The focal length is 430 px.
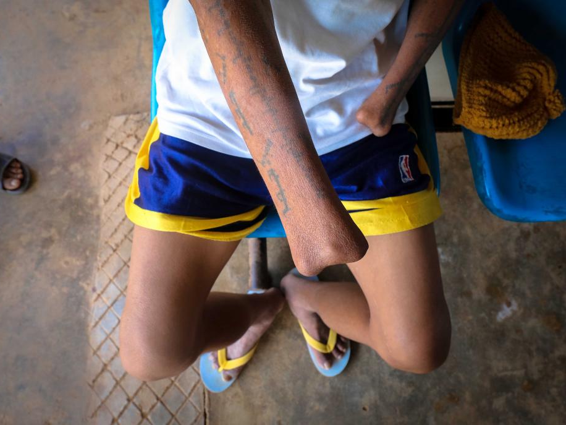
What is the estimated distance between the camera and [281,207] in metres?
0.47

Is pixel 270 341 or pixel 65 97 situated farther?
pixel 65 97

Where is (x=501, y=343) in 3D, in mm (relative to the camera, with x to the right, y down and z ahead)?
(649, 388, 1262)

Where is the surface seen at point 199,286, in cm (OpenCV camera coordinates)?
(-16, 14, 83)

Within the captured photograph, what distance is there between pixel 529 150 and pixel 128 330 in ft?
2.79

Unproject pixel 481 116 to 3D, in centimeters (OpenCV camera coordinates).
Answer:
(36, -17, 76)

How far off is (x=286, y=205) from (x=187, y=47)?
0.41 m

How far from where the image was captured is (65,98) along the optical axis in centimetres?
160

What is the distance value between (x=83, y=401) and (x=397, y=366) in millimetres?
939

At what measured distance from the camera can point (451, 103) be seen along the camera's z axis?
1197 millimetres

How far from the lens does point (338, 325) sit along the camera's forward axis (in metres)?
1.06

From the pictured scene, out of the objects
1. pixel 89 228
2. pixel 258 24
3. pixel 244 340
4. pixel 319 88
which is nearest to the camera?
pixel 258 24

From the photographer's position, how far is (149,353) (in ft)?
2.70

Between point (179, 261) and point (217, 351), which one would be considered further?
point (217, 351)

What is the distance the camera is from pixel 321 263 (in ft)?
1.51

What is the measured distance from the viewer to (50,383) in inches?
51.4

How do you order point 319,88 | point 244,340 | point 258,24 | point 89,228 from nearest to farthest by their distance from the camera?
point 258,24 → point 319,88 → point 244,340 → point 89,228

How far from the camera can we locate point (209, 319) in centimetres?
96

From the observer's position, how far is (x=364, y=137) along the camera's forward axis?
0.77 metres

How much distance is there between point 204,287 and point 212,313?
0.50ft

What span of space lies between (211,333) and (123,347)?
191 millimetres

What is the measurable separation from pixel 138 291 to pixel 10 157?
1.02 m

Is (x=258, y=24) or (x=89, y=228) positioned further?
(x=89, y=228)
